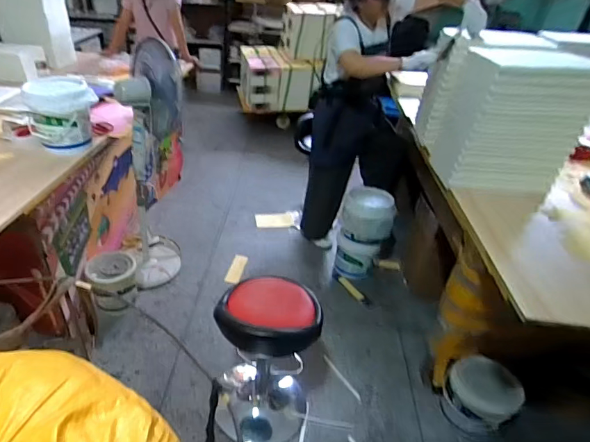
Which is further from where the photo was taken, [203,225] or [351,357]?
[203,225]

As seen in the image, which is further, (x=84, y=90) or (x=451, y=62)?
(x=451, y=62)

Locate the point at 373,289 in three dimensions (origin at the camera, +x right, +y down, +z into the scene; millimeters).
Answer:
(401, 368, 2241)

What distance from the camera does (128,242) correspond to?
231.9cm

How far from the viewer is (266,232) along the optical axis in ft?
8.633

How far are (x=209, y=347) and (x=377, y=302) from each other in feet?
2.995

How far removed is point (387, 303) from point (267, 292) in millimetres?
908

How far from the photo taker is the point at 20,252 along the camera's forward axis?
143.4 centimetres

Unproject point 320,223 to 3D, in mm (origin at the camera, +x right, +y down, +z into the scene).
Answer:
(134, 25, 2437)

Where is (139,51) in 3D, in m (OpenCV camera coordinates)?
(-0.685, -0.734, 1.796)

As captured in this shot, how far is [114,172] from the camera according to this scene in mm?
1969

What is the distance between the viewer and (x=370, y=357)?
190.5cm

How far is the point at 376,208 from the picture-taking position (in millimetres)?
2087

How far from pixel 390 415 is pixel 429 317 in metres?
0.587

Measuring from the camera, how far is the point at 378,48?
2.001 m

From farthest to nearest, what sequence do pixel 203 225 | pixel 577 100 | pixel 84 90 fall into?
pixel 203 225
pixel 84 90
pixel 577 100

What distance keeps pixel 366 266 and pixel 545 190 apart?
885 mm

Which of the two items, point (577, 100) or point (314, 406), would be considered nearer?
point (577, 100)

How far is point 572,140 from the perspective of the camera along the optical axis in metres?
1.515

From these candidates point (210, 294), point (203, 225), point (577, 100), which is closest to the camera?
point (577, 100)

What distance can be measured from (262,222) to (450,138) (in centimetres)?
133.8

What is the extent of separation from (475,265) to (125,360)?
56.32 inches

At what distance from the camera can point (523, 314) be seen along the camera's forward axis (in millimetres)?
1152
